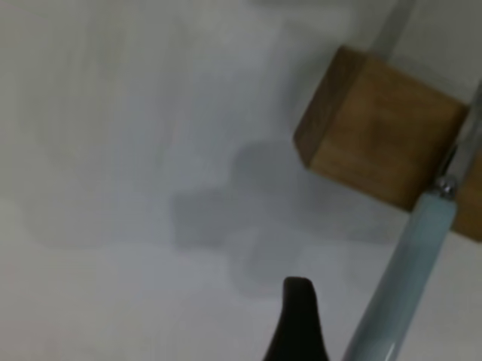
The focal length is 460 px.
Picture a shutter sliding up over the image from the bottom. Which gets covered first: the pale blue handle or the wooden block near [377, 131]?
the pale blue handle
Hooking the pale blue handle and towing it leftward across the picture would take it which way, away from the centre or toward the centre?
toward the centre
